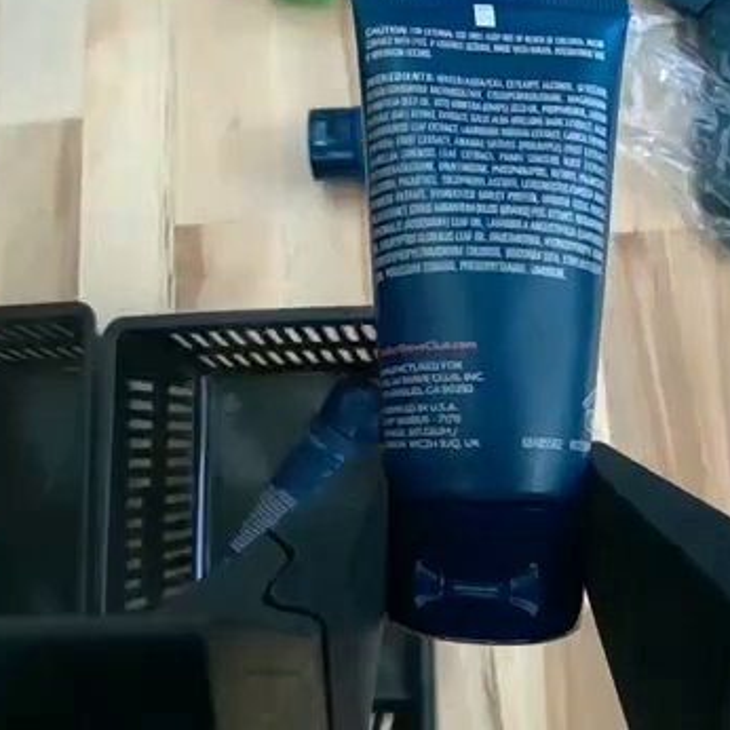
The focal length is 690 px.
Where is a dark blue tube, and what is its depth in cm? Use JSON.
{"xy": [488, 51], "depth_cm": 8.7}
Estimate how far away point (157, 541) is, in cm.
24.9
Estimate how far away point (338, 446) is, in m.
0.238
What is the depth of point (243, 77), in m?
0.302
